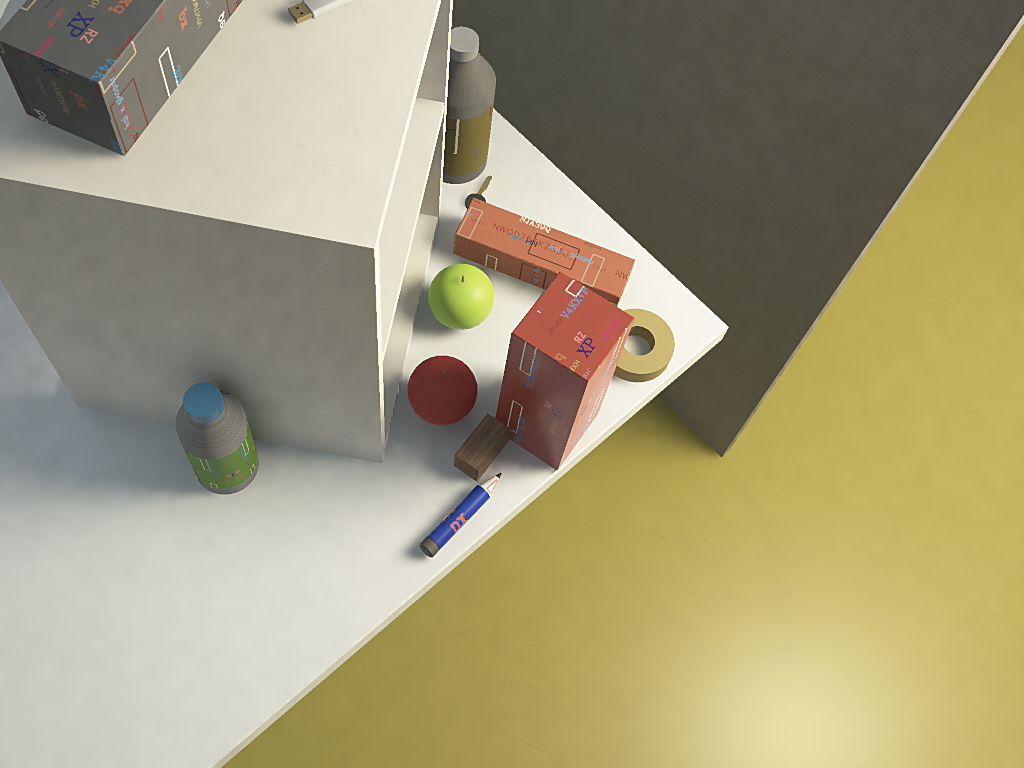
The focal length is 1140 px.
- Which lies at the greater depth: the USB stick seen at [314, 8] or the spot at [417, 336]? Format: JSON
- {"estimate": "spot at [417, 336]"}
- Find the depth of the block seen at [482, 447]. Give it in meters. Format: JSON
- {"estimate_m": 1.023}
- Depth reading at the box seen at [538, 251]? Give it in meters. Format: JSON
- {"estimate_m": 1.105}
- Give me the range from the camera to the spot at [148, 641]. Give it in meters. Format: JSON
- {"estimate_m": 0.950}
- What's the straight distance from the block seen at [482, 447] over to the box seen at [538, 251]? Give it in meters. Format: JSON
- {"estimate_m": 0.210}
- i need the depth for the spot at [461, 183]
Give it in meters. Format: JSON
- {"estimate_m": 1.177}
- Can you tell how far the spot at [205, 119] is from the camera? Give it in meters. Format: JSON
- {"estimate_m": 0.741}
